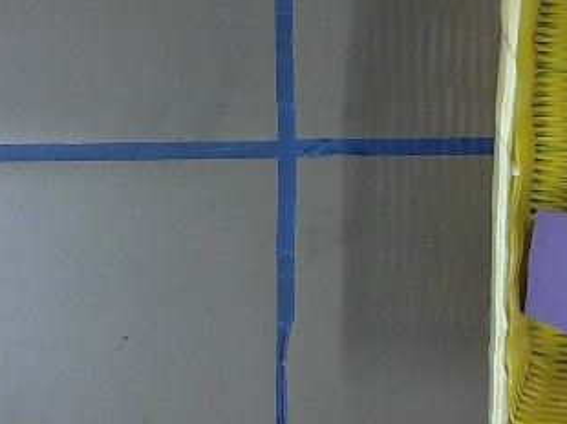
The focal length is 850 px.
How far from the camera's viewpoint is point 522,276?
0.460 meters

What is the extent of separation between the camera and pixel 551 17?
46.2cm

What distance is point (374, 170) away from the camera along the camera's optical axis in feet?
1.580

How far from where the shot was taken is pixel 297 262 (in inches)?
19.27

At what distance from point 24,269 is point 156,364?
9.3 cm

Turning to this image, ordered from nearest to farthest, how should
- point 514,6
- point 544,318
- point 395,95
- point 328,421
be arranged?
point 514,6
point 544,318
point 395,95
point 328,421

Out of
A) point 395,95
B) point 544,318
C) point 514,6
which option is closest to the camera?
point 514,6

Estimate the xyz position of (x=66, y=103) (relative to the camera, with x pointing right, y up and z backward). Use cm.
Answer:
(-12.0, 6.0, -46.5)

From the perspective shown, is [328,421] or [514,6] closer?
[514,6]

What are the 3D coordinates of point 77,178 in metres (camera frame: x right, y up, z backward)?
(-0.115, 0.019, -0.473)

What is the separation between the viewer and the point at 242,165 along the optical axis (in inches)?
18.77

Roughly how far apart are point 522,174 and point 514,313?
2.83 inches

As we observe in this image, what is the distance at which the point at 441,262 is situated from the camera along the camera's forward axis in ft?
1.621

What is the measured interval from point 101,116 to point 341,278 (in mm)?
164

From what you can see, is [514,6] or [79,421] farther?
[79,421]

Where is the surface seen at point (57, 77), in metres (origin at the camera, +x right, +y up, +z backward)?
(-0.124, 0.074, -0.462)

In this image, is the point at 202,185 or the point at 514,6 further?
the point at 202,185

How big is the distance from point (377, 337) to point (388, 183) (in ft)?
0.297

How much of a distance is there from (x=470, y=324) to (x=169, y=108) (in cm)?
21.5

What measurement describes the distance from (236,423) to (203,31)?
0.745 feet

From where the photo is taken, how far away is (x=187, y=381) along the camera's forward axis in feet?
1.640

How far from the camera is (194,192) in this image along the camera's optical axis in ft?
1.570

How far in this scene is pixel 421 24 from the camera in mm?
467
